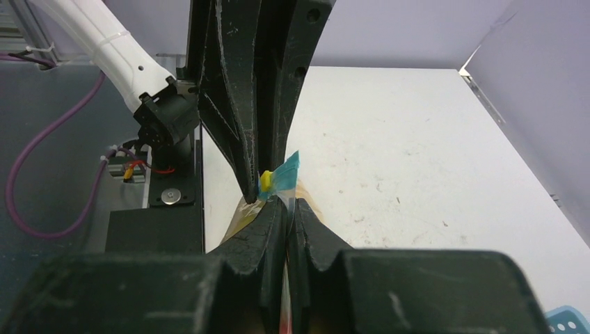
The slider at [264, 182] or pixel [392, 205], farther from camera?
pixel [392, 205]
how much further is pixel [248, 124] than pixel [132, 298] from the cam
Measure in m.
0.143
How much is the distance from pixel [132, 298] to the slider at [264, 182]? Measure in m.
0.145
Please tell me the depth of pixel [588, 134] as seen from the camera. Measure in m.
0.593
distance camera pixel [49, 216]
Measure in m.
0.438
